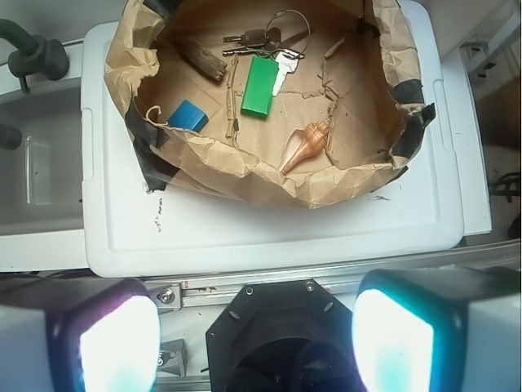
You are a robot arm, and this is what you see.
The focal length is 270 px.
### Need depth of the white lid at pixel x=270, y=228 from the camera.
approx. 11.3 inches

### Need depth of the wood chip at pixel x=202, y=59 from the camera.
approx. 11.4 inches

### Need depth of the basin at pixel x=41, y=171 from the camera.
approx. 11.8 inches

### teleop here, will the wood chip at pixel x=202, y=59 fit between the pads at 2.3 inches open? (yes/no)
yes

